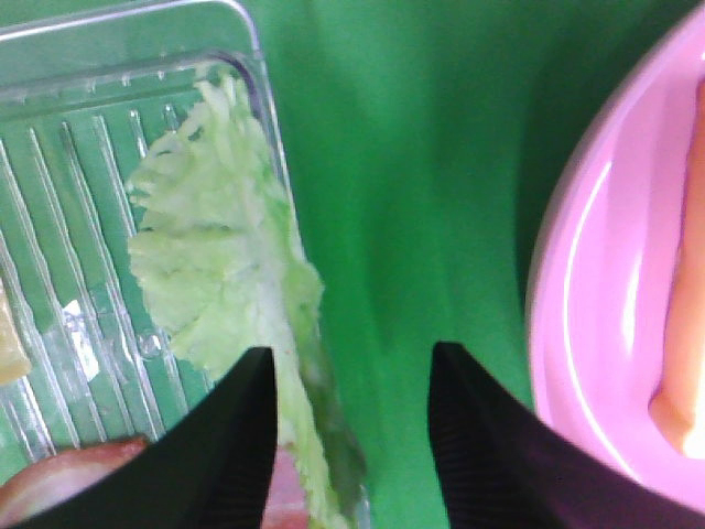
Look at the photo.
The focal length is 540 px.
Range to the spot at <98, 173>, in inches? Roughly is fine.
7 inches
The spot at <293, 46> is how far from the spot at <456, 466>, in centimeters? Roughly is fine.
12 centimeters
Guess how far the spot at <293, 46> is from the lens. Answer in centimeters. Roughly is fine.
16 centimeters
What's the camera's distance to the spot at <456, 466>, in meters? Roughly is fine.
0.10 meters
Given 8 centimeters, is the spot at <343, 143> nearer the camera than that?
nope
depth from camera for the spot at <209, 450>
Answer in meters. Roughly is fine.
0.08 meters
